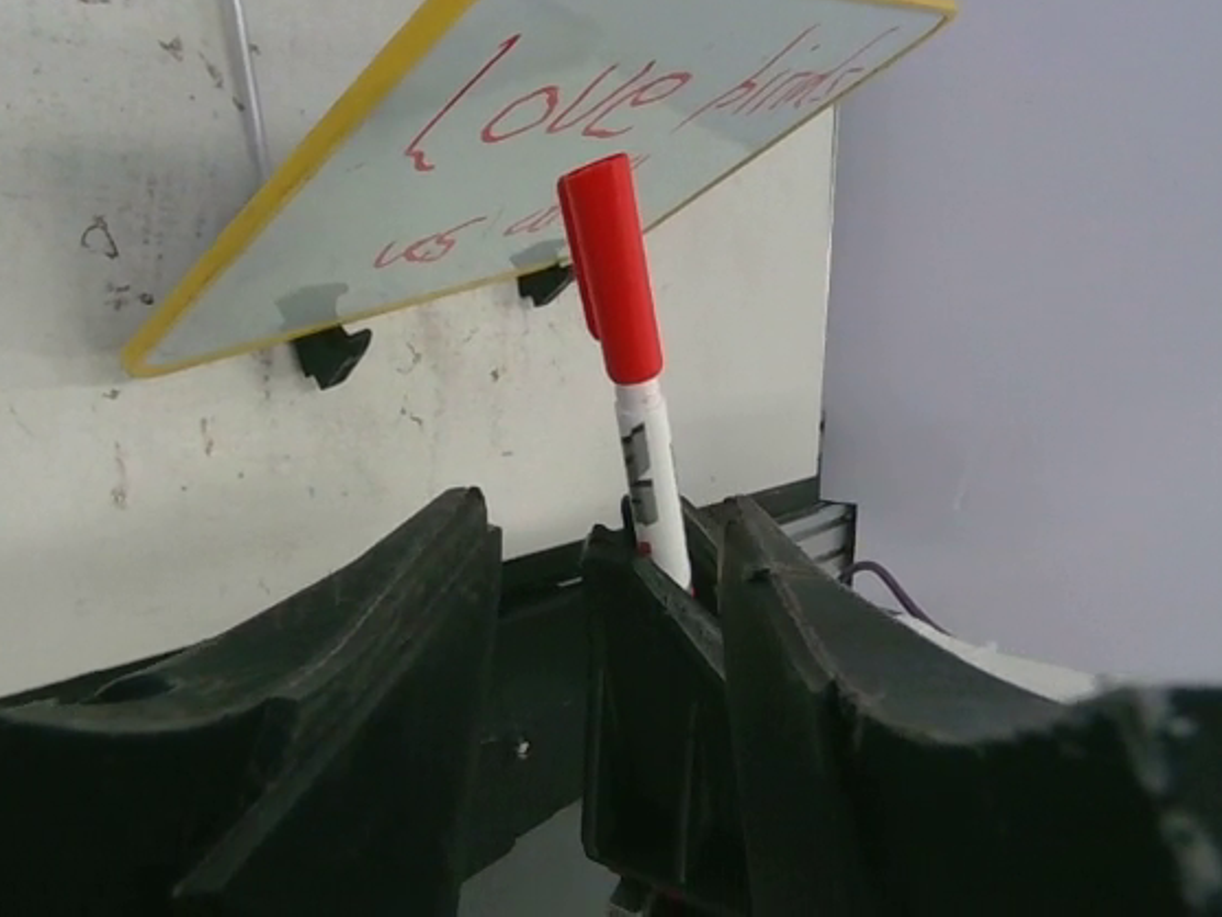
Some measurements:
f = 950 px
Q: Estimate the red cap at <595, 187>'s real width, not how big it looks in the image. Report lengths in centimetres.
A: ~1.2 cm
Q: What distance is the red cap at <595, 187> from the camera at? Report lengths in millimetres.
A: ~155 mm
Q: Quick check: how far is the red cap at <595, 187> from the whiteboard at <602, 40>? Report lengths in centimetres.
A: ~9.7 cm
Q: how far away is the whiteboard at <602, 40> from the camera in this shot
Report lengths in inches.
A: ~9.3 in
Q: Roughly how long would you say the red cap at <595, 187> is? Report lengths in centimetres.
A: ~4.0 cm
